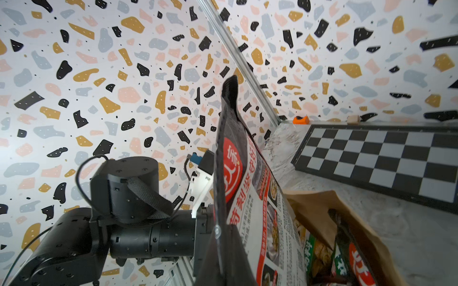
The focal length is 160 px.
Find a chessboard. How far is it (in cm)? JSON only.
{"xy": [399, 162], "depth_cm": 37.8}
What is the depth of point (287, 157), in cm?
64.6
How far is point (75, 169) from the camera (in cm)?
47.0
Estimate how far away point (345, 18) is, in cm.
39.6
